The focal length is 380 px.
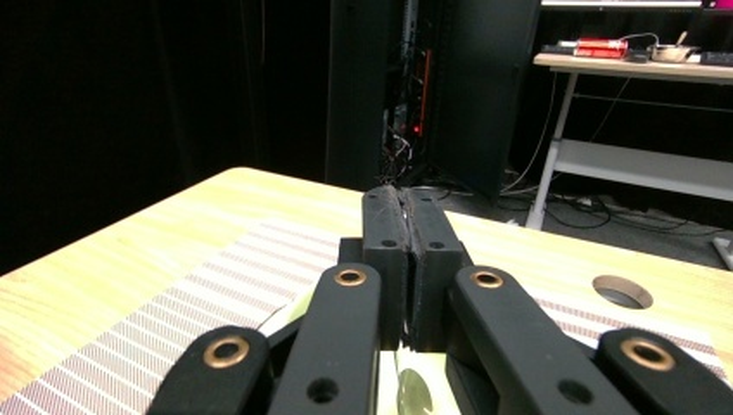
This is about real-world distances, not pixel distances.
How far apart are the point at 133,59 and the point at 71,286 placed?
3.142 ft

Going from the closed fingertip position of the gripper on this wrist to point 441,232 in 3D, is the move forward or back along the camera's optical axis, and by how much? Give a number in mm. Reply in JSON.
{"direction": "back", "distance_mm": 25}

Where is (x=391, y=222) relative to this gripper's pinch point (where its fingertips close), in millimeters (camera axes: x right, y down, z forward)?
(-2, -3, -20)

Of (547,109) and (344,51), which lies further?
(547,109)

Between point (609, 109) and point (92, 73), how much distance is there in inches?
75.14

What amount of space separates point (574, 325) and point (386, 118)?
4.829 feet

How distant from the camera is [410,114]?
1940 mm

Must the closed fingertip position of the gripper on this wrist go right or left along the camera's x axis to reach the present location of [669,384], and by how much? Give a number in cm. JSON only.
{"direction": "right", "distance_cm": 3.2}

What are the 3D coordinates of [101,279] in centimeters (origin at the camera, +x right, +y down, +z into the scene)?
(-25.8, 7.0, 36.4)

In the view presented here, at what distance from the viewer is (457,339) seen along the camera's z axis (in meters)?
0.08

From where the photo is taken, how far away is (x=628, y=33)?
4.908 ft

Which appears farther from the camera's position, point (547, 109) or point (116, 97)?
point (547, 109)

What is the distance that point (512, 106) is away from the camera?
142.3 cm

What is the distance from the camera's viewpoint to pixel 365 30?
4.472 ft

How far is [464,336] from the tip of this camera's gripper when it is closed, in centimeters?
4.4

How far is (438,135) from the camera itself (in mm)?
1947

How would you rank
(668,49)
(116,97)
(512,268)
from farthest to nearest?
(668,49)
(116,97)
(512,268)

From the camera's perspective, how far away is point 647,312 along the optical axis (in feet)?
1.09

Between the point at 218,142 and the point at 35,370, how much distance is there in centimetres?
121.3

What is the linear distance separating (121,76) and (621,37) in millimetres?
1817

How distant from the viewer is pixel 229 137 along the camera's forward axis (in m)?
1.42

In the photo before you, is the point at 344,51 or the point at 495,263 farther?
the point at 344,51

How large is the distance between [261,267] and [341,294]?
1.102 ft

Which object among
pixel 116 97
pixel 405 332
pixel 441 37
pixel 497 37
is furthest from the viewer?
pixel 441 37

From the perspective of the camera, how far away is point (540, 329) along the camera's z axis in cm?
5.9

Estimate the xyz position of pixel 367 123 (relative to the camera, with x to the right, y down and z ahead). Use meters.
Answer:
(0.008, -0.337, 1.514)

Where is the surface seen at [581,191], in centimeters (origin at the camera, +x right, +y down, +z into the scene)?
(112.8, -8.6, 194.9)
